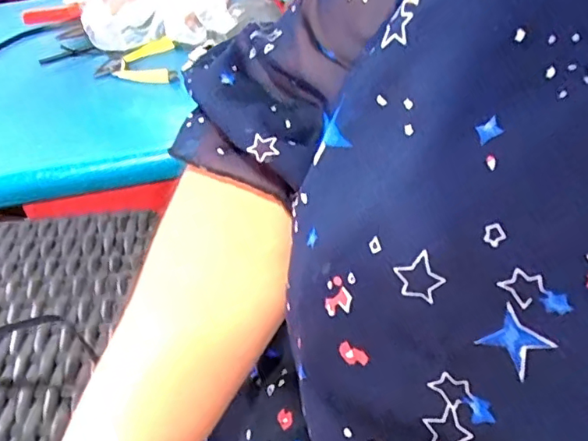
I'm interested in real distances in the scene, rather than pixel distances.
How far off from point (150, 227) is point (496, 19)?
0.373 metres

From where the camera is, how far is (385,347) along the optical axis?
175mm

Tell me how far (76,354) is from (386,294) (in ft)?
0.914

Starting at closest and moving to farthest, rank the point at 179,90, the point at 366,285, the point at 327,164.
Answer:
the point at 366,285 → the point at 327,164 → the point at 179,90

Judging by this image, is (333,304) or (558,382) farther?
(333,304)

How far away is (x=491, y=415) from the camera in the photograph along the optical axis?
0.530 feet

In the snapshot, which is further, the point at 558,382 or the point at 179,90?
the point at 179,90

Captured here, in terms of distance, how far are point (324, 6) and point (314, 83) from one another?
32 millimetres

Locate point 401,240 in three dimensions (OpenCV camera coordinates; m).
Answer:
(0.034, 0.007, 0.174)

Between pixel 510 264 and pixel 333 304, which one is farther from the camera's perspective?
pixel 333 304

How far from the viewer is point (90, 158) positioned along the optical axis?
0.628 m

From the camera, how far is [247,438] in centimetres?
28.0

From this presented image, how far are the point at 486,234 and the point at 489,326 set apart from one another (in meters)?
0.029

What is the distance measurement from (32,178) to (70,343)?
30.6 cm

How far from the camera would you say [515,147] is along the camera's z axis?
0.499 feet

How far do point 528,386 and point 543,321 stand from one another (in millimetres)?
20

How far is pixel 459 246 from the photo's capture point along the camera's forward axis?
158 mm

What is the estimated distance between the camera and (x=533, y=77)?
0.156 meters

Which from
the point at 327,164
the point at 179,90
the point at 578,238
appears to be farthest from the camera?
the point at 179,90

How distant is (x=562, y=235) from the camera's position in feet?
0.475

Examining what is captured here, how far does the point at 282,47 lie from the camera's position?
10.22 inches

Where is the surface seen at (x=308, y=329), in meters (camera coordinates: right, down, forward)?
(0.005, 0.043, 0.201)

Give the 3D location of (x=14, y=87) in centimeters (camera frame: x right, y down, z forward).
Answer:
(-41.6, -19.3, 79.5)
